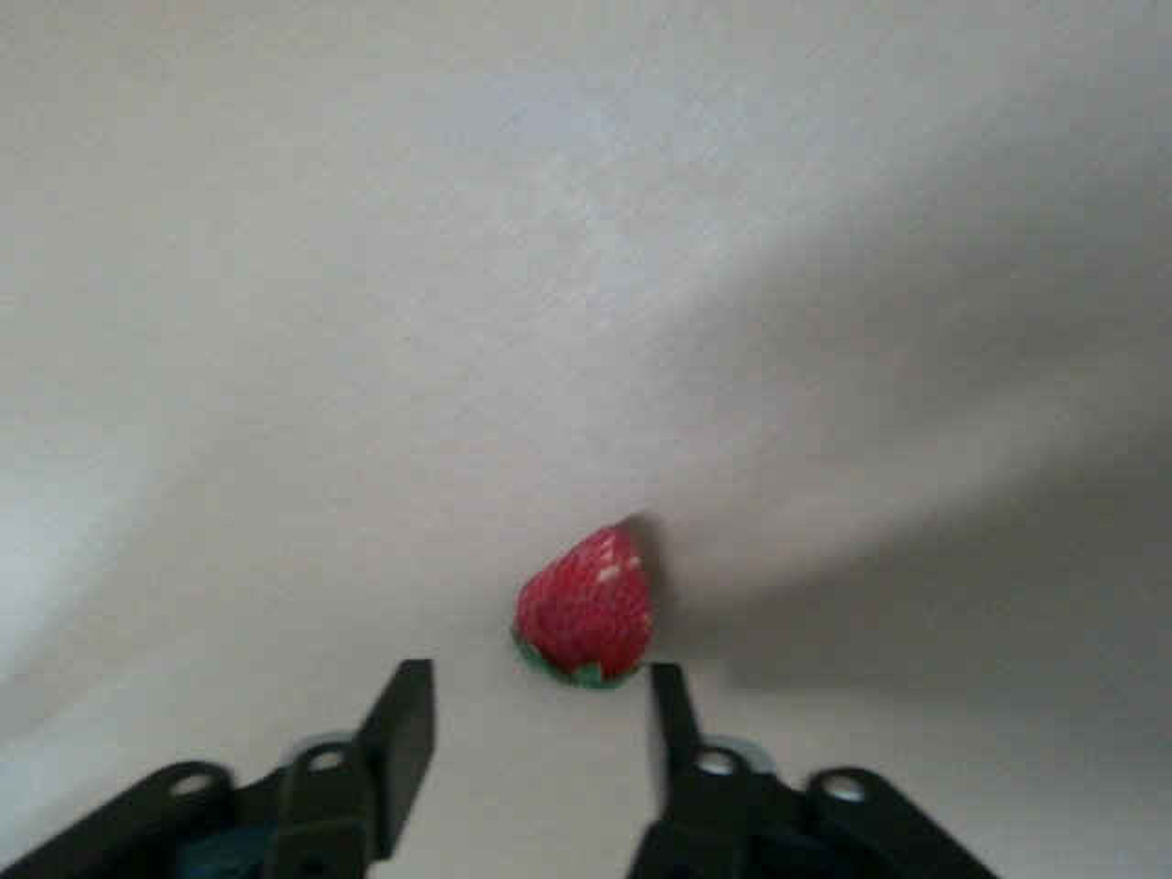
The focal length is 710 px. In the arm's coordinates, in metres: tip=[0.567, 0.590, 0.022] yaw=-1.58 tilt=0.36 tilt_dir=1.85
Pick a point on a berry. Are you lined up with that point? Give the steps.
Berry: pixel (586, 608)
Going straight down, the gripper lands at: (561, 676)
Offset right in the image ≈ 0.007 m
Offset up in the image ≈ 0.020 m
Image right, in the arm's axes = (cos(yaw), sin(yaw)) = (cos(-1.58), sin(-1.58)) = (-0.009, -1.000)
Image up, in the arm's axes = (-sin(yaw), cos(yaw)) = (1.000, -0.009)
Move = offset right × image right + offset up × image up = 0.007 × (-0.009, -1.000) + 0.020 × (1.000, -0.009) = (0.020, -0.007) m
Goal = tip + move = (0.567, 0.590) + (0.020, -0.007) = (0.587, 0.583) m
Length of the move = √(0.020² + (-0.007)²) = 0.021 m
Lined up (within 0.02 m)? 0.021 ≥ 0.02, so no
